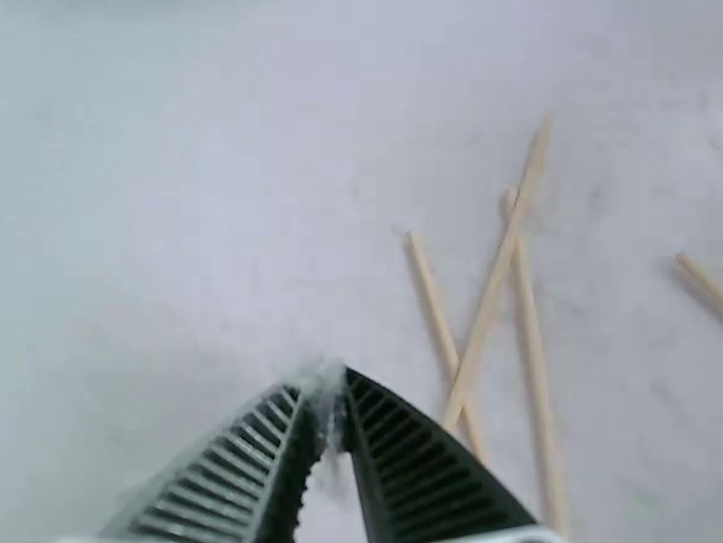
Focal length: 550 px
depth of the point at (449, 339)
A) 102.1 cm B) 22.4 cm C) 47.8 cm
B)
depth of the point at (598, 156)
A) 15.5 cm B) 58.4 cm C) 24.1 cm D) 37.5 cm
C)
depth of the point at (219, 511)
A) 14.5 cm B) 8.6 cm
B)
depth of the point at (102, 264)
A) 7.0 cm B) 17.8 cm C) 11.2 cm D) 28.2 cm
D)
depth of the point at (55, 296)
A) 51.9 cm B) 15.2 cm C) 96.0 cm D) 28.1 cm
D)
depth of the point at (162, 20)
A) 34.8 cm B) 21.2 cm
A)
